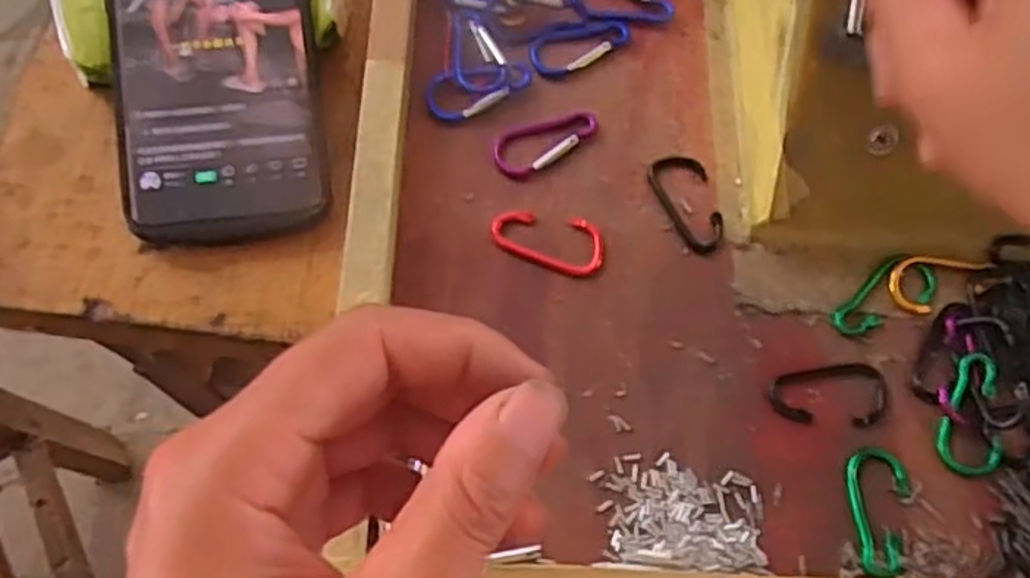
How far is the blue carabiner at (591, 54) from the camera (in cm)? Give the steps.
Edges: (531, 63), (629, 28)
Real size ≈ 4.4 cm
Size in pixels = √((629 - 531)² + (63 - 28)²) = 104 px
Focal length ≈ 870 px
Distance from the camera = focal length · real size / size in pixels = 870 · 4.4 / 104 = 36.8 cm
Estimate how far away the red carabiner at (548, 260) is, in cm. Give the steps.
Edges: (489, 234), (604, 250)
Real size ≈ 4.5 cm
Size in pixels = √((604 - 489)² + (250 - 234)²) = 116 px
Distance from the camera = focal length · real size / size in pixels = 870 · 4.5 / 116 = 33.8 cm
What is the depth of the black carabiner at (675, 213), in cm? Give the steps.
Edges: (664, 156), (715, 250)
Real size ≈ 4.2 cm
Size in pixels = √((715 - 664)² + (250 - 156)²) = 107 px
Distance from the camera = focal length · real size / size in pixels = 870 · 4.2 / 107 = 34.1 cm
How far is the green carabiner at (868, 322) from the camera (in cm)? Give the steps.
Edges: (830, 323), (933, 270)
Real size ≈ 4.5 cm
Size in pixels = √((933 - 830)² + (323 - 270)²) = 116 px
Distance from the camera = focal length · real size / size in pixels = 870 · 4.5 / 116 = 33.8 cm
